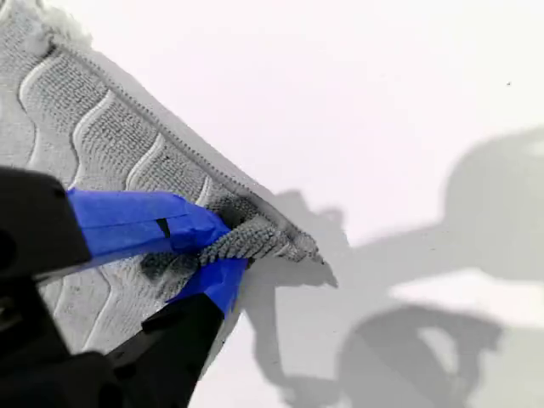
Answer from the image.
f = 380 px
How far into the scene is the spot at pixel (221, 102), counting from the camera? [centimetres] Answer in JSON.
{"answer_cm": 15}
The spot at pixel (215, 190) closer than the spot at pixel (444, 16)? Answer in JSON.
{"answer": false}
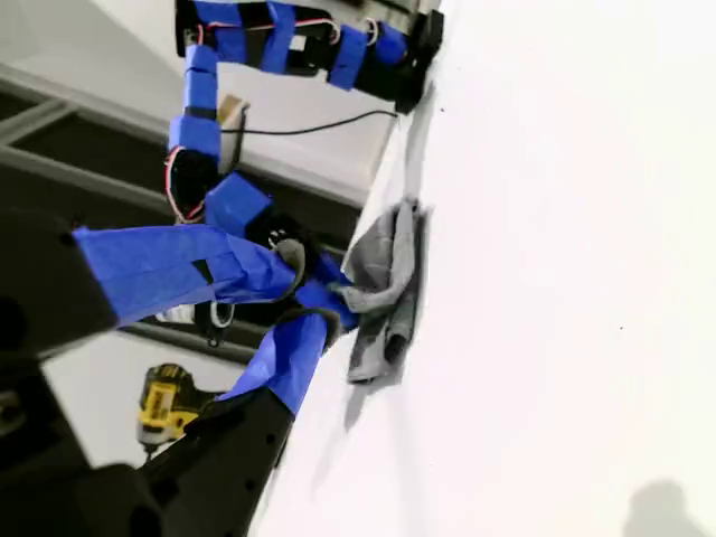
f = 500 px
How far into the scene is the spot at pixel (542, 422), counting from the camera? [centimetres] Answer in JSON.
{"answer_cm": 21}
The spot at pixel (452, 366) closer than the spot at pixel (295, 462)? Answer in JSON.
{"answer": true}
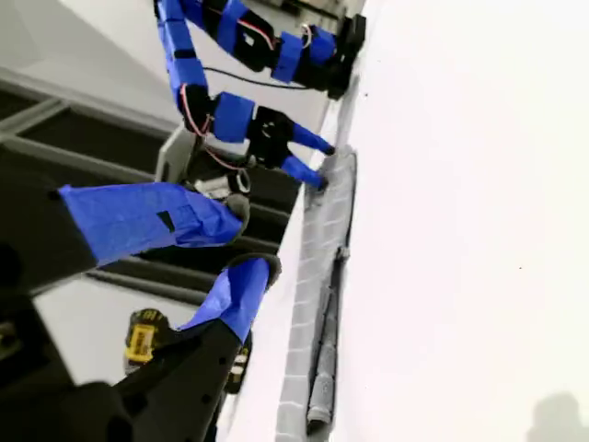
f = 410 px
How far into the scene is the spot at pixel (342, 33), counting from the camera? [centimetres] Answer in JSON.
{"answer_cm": 68}
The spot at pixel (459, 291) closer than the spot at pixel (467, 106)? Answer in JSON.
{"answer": true}
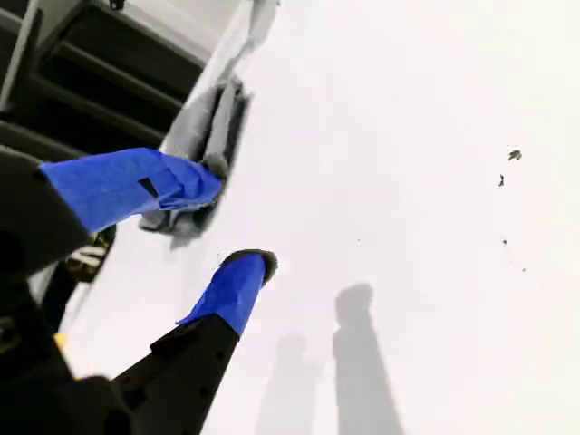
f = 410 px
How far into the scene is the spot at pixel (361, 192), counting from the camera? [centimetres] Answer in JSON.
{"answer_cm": 19}
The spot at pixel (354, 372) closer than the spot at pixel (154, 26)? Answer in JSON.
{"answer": true}
